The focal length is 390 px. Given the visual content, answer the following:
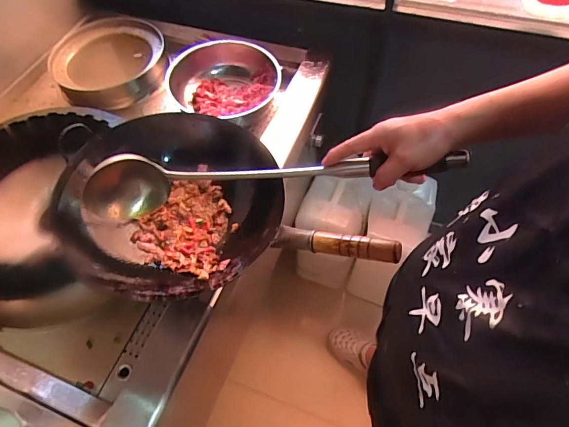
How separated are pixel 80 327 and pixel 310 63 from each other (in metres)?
0.828

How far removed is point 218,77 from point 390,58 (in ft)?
1.463

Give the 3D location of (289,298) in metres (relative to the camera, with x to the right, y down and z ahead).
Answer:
(0.019, 0.321, 1.491)

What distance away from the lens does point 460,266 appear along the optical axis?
1.013 feet

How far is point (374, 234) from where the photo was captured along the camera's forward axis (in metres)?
1.183

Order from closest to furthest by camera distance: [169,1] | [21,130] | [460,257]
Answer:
[460,257] → [21,130] → [169,1]

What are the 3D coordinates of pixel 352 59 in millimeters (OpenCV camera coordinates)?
(168, -382, 982)

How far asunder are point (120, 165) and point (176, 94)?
0.547 meters

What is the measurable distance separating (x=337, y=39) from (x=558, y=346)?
912 millimetres

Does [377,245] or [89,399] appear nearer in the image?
[377,245]

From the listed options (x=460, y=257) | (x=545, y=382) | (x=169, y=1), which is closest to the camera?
(x=545, y=382)

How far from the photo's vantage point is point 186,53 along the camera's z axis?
3.404ft

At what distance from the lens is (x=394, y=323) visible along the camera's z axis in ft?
1.287

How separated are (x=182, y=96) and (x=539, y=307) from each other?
3.339ft

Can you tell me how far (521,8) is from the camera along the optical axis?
2.887 ft

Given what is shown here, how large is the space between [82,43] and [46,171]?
1.514 feet

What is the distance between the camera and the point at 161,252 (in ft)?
2.359

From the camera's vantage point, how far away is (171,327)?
71.0 cm

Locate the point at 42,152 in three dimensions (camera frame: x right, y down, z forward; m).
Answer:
(-0.562, -0.142, 0.905)

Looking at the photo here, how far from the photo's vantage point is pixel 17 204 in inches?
32.99

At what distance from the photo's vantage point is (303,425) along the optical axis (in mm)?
1263

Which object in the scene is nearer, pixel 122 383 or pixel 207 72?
pixel 122 383

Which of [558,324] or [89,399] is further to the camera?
[89,399]
